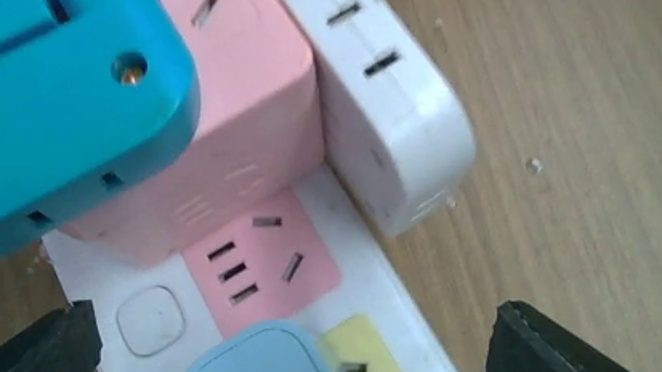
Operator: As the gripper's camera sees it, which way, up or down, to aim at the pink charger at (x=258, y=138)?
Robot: up
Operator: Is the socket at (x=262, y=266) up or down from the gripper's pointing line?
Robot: down
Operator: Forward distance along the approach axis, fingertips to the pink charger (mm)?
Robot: 44 mm
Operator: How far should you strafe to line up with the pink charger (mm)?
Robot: 6 mm to the left
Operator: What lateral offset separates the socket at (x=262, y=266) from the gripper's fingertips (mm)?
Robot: 7 mm to the left
